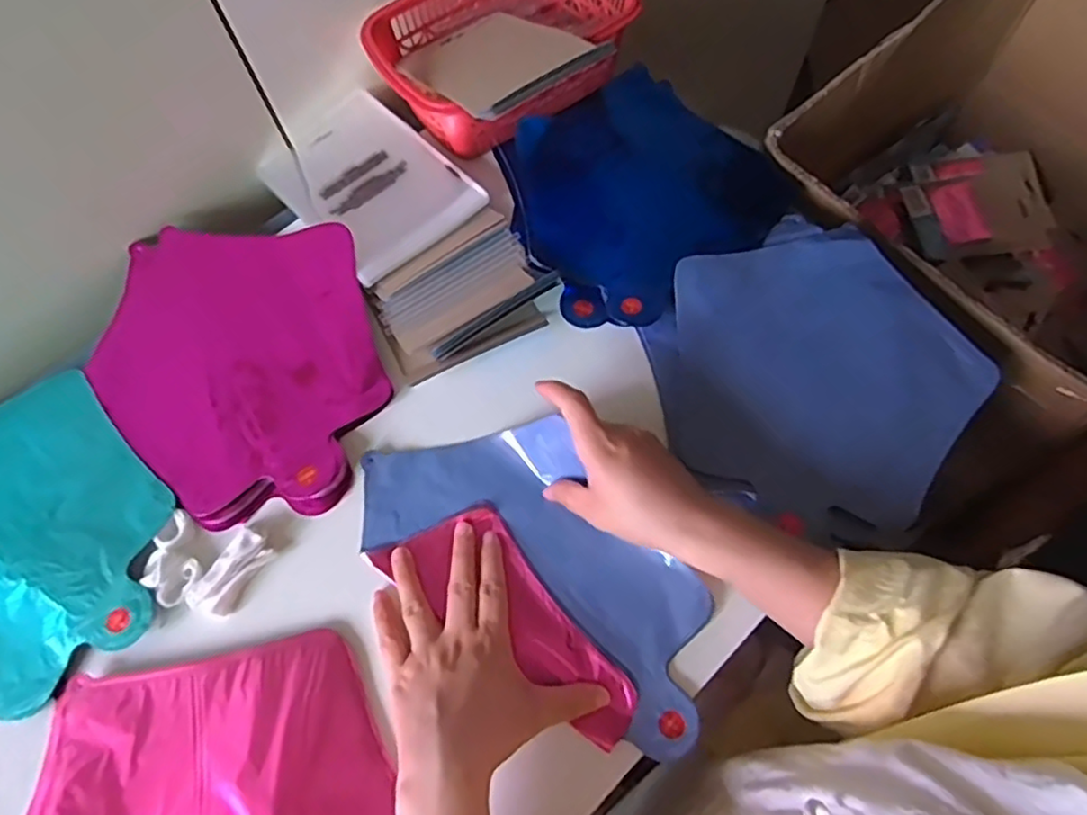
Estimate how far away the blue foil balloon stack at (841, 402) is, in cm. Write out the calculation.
Edge pixels: (674, 273), (956, 440)
Real span ≈ 24.2 cm
Span in pixels = √((956 - 674)² + (440 - 273)²) = 328 px
Focal length ≈ 660 px
Depth = focal length × real span / span in pixels = 660 × 24.2 / 328 = 48.7 cm
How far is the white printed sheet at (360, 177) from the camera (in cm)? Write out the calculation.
Edge pixels: (320, 121), (437, 242)
Real span ≈ 14.2 cm
Span in pixels = √((437 - 320)² + (242 - 121)²) = 168 px
Depth = focal length × real span / span in pixels = 660 × 14.2 / 168 = 55.8 cm
